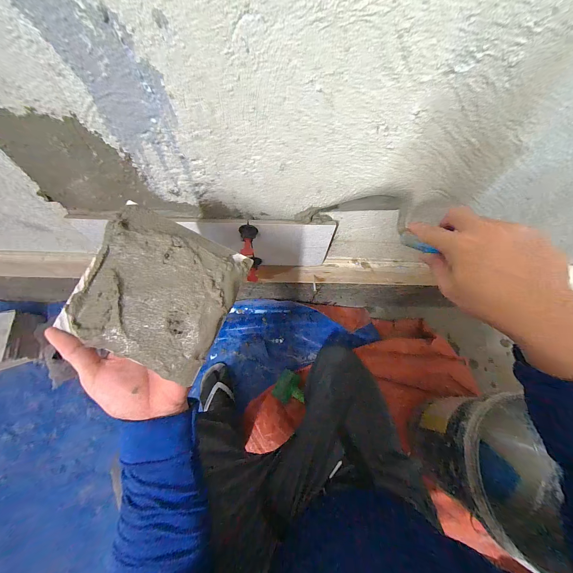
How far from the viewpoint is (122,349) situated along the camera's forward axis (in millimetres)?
238

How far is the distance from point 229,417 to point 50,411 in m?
0.608

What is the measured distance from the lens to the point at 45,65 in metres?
0.218

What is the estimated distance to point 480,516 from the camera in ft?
1.566

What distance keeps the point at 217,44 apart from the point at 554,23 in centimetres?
27.1

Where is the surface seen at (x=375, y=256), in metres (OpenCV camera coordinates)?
(0.207, -0.071, 0.565)

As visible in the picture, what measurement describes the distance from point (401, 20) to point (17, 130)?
1.351ft

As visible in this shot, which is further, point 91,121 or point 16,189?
point 16,189

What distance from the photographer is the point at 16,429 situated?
2.446ft

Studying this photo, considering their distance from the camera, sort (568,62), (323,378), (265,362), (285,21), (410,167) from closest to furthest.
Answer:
(285,21)
(568,62)
(410,167)
(323,378)
(265,362)

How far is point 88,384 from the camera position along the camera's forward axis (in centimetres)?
23.5

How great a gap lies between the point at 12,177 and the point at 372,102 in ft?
1.610

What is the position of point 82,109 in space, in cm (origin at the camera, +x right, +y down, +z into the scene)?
(-21.5, -18.6, 25.5)

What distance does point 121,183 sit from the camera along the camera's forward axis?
0.345 metres

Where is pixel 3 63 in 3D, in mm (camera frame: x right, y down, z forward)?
(-254, -200, 217)

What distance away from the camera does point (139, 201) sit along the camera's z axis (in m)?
0.375

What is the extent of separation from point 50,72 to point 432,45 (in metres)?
0.344

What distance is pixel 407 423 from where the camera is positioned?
2.591 feet

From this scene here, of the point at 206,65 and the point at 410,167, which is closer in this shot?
the point at 206,65

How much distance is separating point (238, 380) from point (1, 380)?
73.1 centimetres

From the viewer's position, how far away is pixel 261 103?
0.249m

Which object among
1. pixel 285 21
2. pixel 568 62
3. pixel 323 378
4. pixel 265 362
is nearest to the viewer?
pixel 285 21

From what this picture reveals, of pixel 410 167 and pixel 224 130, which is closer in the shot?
pixel 224 130
